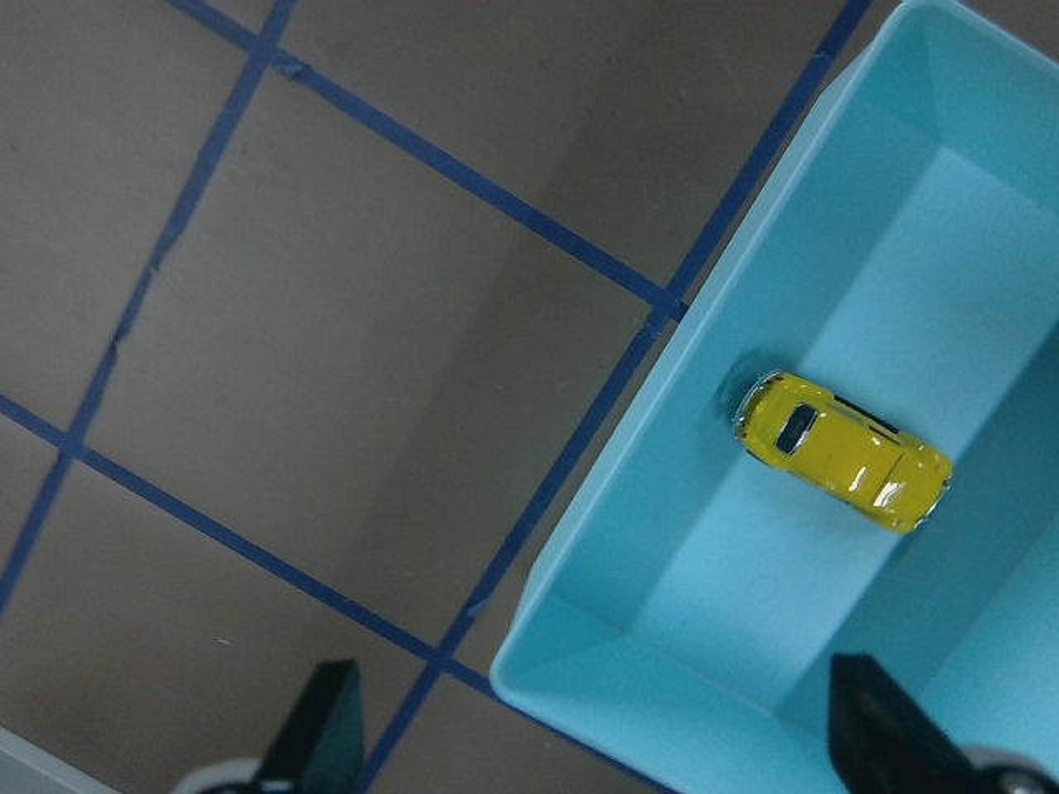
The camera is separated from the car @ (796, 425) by 37 centimetres.
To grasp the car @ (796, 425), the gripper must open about 4 centimetres.
